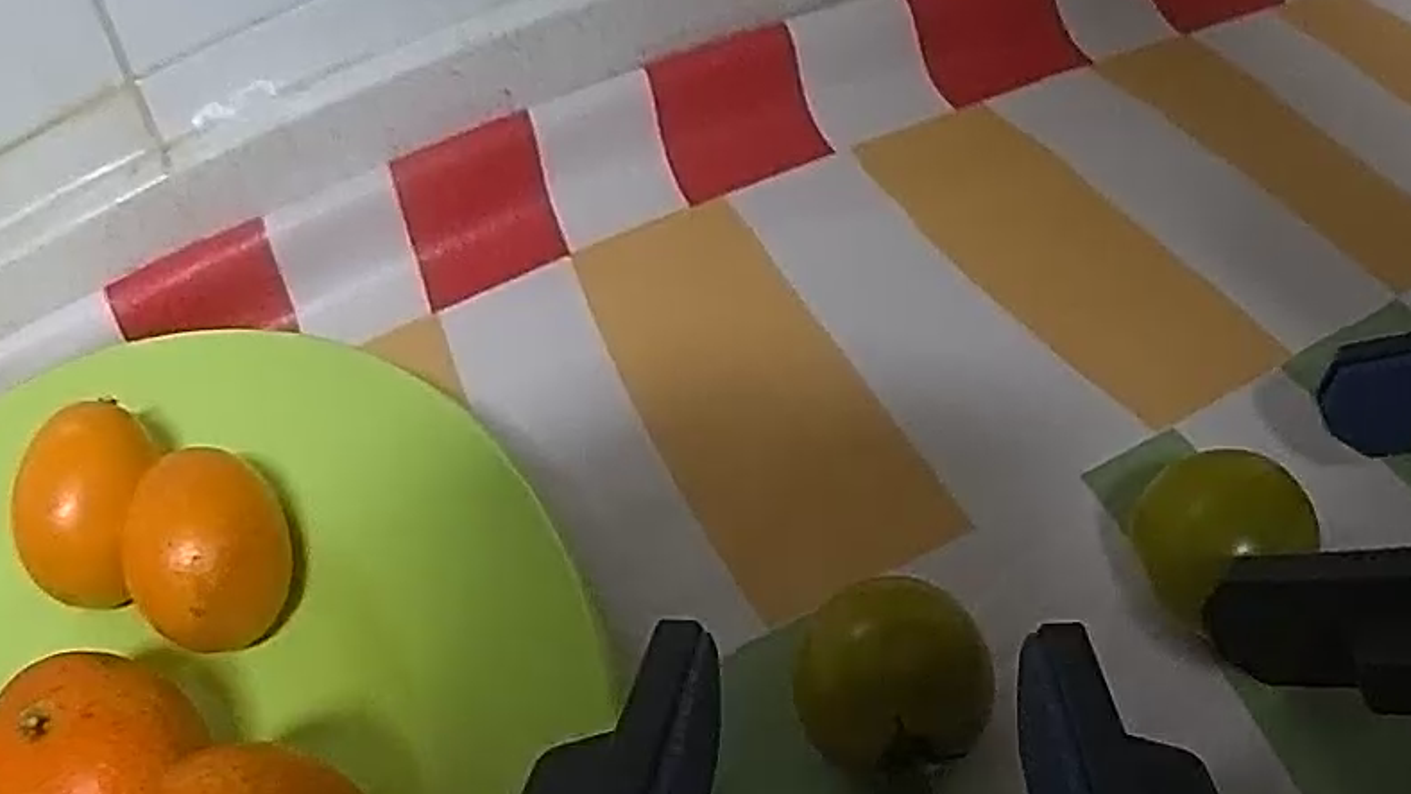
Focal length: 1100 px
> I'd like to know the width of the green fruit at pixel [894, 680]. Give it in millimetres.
The green fruit at pixel [894, 680] measures 26 millimetres across.
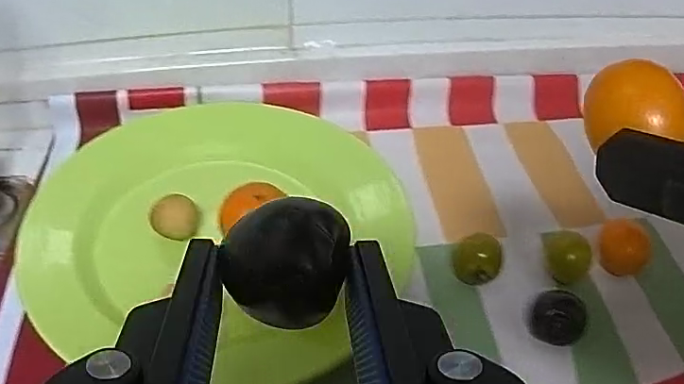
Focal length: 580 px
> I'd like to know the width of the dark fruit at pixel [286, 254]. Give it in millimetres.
The dark fruit at pixel [286, 254] measures 26 millimetres across.
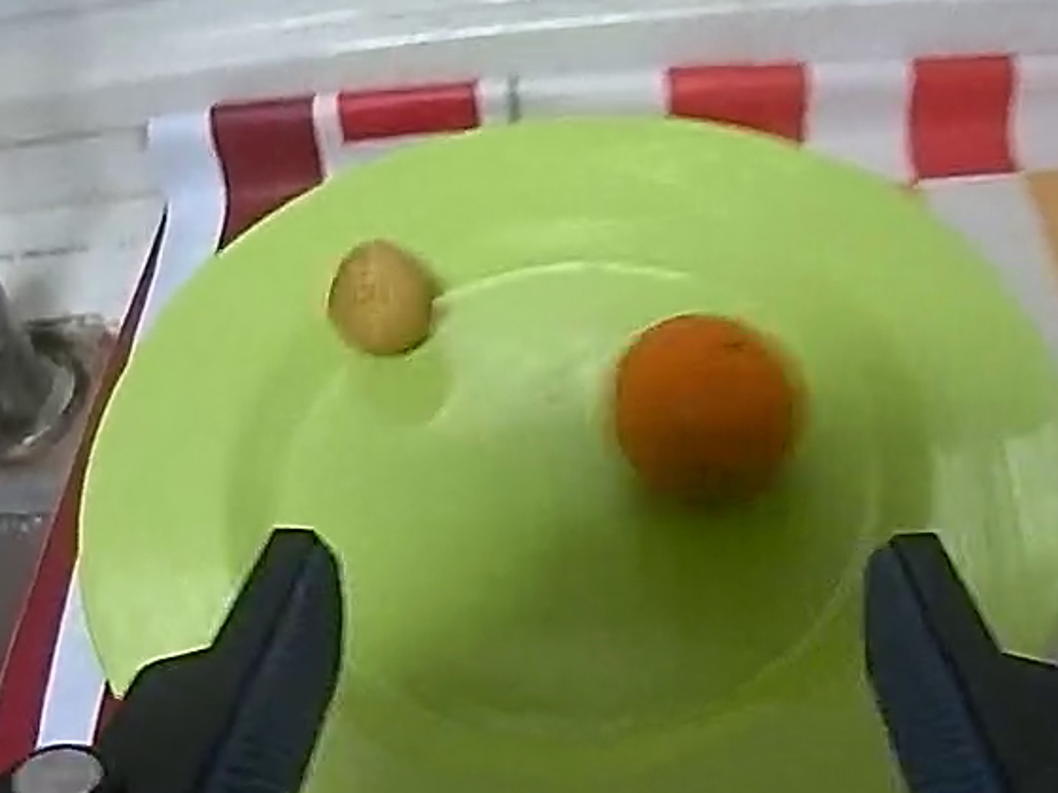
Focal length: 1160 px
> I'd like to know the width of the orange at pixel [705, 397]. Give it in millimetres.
The orange at pixel [705, 397] measures 39 millimetres across.
